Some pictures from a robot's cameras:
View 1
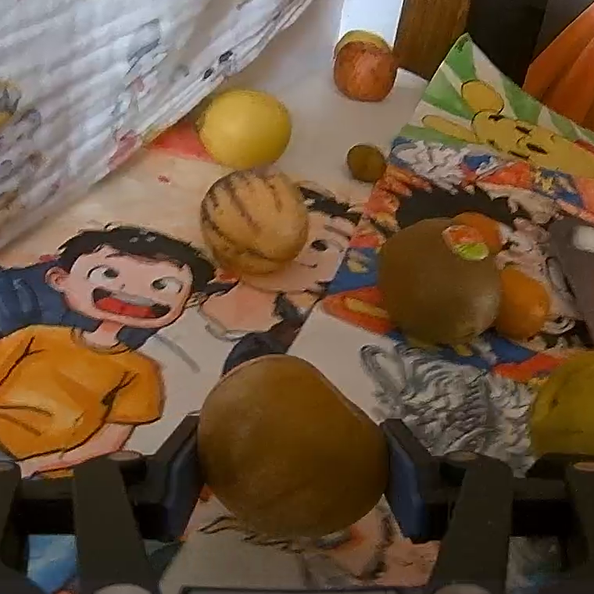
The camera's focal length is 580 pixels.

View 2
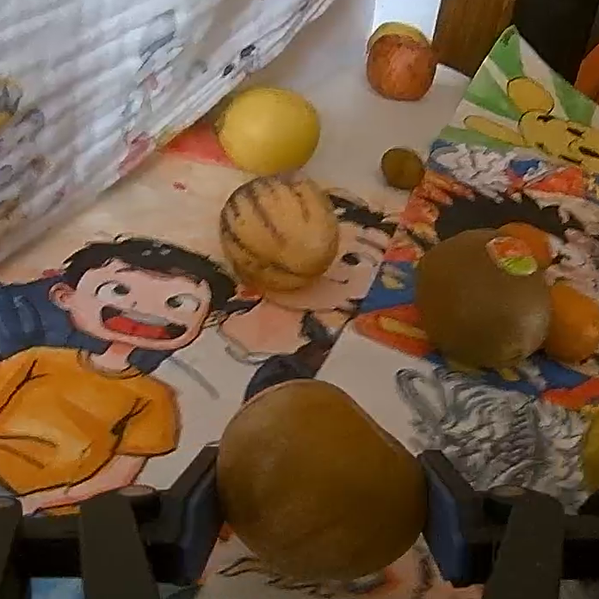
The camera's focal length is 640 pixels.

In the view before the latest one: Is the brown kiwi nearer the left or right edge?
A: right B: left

A

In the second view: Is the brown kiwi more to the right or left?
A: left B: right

B

